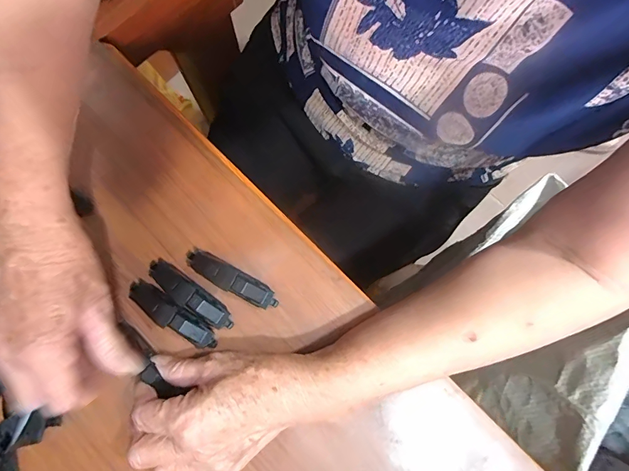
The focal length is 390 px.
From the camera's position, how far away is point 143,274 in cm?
32.3

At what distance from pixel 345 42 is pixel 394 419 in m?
0.288

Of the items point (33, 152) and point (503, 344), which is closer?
point (33, 152)

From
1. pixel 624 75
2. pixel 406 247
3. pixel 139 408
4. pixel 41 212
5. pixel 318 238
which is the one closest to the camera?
pixel 624 75

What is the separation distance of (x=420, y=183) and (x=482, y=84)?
161mm

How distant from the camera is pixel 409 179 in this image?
420 mm

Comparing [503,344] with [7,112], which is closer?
[7,112]

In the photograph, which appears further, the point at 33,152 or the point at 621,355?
the point at 621,355

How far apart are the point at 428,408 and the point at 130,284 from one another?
0.861ft

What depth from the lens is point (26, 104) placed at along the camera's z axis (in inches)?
8.37

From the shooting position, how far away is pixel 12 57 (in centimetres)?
20.7

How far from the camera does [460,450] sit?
0.300 meters

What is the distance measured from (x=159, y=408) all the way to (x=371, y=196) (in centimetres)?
29.2

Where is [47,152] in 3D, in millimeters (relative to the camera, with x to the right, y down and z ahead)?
(-156, -49, 221)

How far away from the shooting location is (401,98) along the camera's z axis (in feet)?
1.028

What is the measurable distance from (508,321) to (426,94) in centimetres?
17.4

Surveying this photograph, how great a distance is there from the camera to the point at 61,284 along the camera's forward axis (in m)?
0.230

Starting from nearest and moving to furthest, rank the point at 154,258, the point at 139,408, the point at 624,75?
the point at 624,75
the point at 139,408
the point at 154,258

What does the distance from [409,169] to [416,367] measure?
21.2cm

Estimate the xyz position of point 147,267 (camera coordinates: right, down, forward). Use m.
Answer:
(-0.143, 0.028, 0.324)

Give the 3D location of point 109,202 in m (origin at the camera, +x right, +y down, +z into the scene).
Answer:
(-0.178, -0.029, 0.330)

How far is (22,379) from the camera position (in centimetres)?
23.4

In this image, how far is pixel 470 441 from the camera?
0.302m
